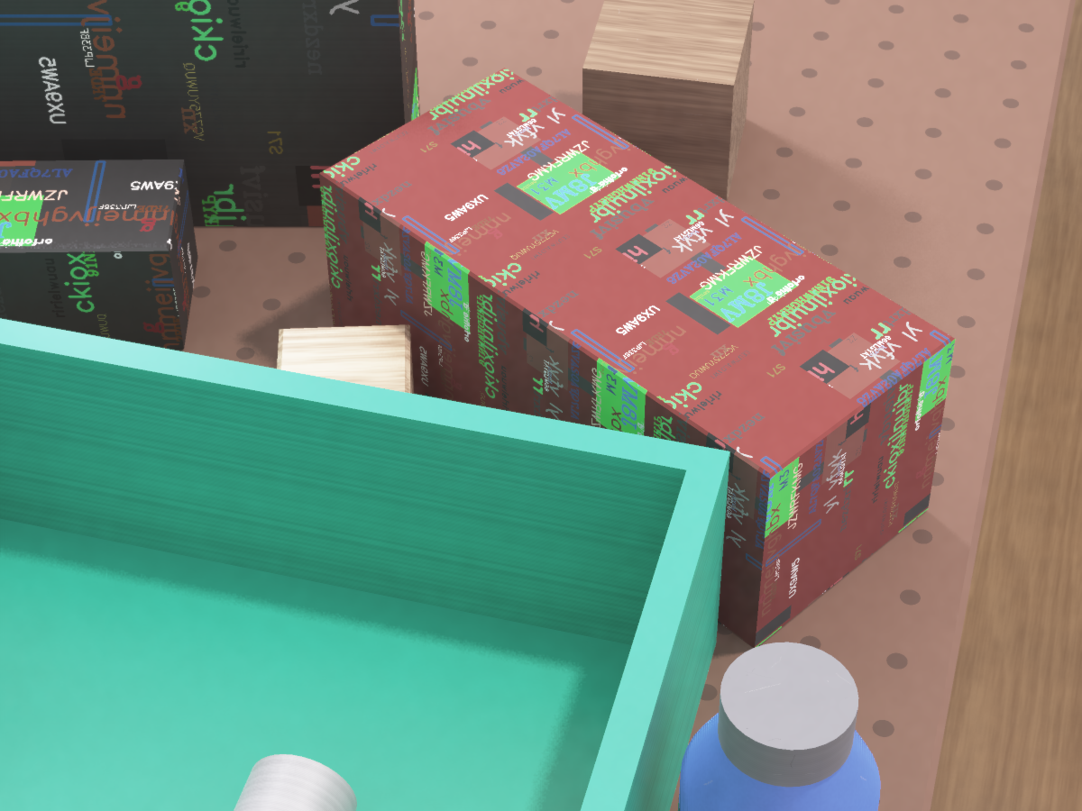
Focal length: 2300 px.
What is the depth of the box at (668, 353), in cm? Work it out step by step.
Physical size ≈ 19.3 cm
Edges: (382, 138), (901, 529)
Apparent size = √((901 - 382)² + (529 - 138)²) = 650 px
Distance = focal length × physical size / apparent size = 2300 × 19.3 / 650 = 68.3 cm
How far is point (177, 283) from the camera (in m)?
0.712
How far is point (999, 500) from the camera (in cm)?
151.3
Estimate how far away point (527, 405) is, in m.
0.659
